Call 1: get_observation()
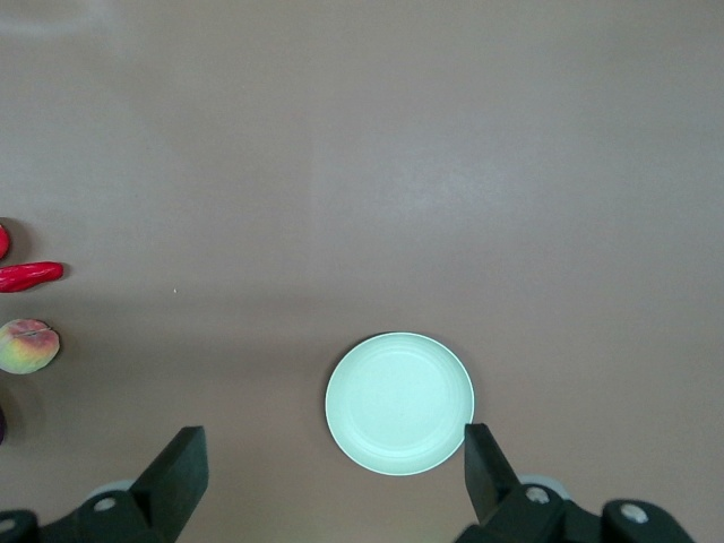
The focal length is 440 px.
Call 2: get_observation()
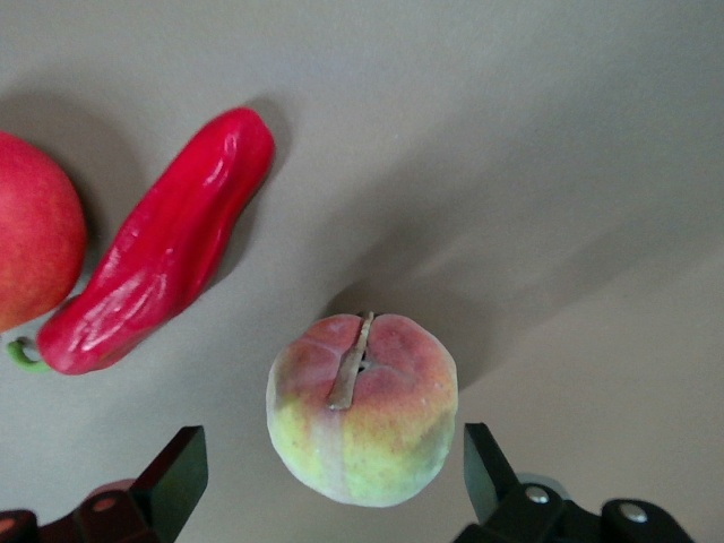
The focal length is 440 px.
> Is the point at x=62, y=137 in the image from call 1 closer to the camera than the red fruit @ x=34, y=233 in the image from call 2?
Nope.
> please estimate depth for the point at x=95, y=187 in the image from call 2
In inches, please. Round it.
7 inches.
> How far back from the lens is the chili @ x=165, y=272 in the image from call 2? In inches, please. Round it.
6 inches.
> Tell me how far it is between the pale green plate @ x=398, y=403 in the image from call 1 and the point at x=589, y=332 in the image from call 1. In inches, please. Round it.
12 inches.
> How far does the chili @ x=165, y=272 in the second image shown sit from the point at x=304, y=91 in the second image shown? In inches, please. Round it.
3 inches.
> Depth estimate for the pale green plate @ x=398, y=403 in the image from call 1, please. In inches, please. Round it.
26 inches.
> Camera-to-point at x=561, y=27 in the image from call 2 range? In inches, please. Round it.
6 inches.
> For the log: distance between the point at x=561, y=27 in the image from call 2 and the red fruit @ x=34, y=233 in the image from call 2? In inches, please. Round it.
8 inches.
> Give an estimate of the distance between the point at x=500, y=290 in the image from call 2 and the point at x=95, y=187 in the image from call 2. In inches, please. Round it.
7 inches.
